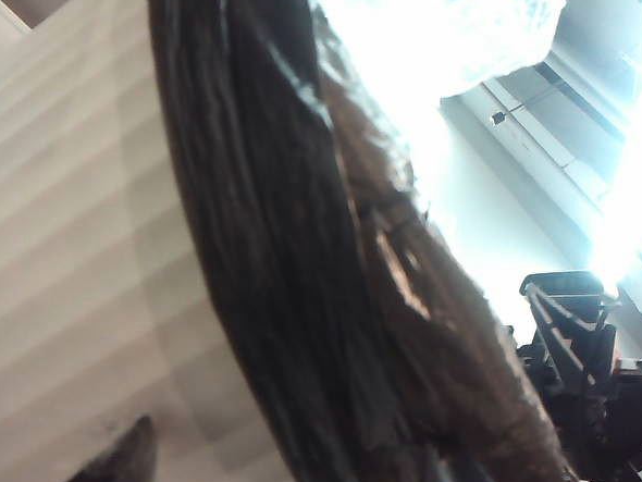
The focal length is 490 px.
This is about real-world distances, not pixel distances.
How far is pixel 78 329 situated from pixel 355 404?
6.3 cm

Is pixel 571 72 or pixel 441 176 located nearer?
pixel 571 72

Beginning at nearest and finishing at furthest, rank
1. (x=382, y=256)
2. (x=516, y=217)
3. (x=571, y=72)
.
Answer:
(x=382, y=256)
(x=571, y=72)
(x=516, y=217)

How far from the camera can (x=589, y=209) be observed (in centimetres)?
438.8

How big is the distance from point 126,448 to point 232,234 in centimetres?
4.1

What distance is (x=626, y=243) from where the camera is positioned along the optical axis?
12.572 feet

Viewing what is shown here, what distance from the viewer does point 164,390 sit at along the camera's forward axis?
0.105m

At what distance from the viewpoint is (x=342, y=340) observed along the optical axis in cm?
8.6

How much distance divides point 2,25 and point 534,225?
5.365 m

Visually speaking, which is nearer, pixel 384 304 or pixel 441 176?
pixel 384 304

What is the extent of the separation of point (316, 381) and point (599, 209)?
186.93 inches

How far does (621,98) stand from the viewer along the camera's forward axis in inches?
152.23

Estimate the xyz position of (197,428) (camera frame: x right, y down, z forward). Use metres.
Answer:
(-0.026, 0.039, 0.105)

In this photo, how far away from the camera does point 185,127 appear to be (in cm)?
8.6

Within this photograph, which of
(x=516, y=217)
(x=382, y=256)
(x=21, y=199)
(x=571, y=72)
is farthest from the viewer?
(x=516, y=217)

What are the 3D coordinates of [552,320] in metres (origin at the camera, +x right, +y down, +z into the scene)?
(0.173, 0.059, 0.366)

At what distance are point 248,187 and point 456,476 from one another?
58 millimetres

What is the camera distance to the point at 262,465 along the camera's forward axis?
104 millimetres

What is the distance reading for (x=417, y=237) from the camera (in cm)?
8.6

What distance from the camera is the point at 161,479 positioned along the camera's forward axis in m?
0.108

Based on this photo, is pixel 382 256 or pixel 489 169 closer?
pixel 382 256

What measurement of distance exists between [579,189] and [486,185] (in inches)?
53.84

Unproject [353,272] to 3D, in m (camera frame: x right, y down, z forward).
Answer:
(0.005, 0.005, 0.083)
